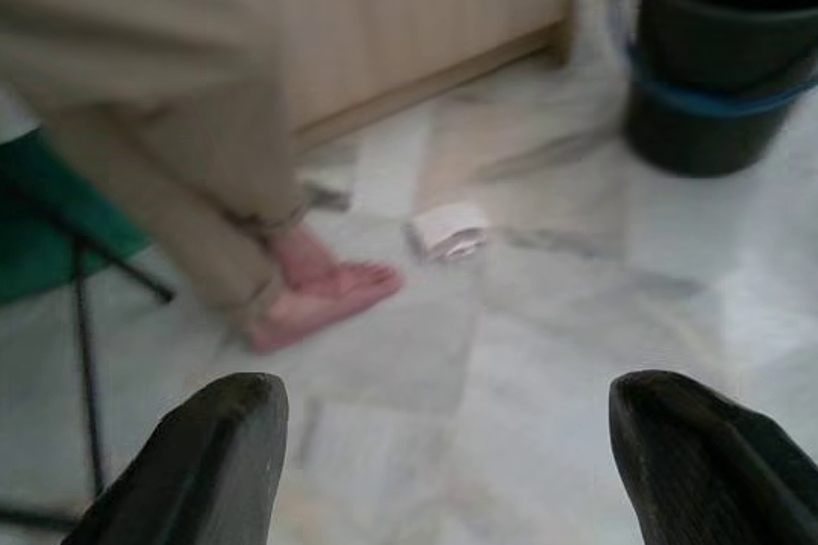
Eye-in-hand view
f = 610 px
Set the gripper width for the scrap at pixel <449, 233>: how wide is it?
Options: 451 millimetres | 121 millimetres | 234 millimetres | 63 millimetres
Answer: 121 millimetres
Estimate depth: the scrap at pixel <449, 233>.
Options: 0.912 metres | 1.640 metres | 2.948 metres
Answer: 0.912 metres
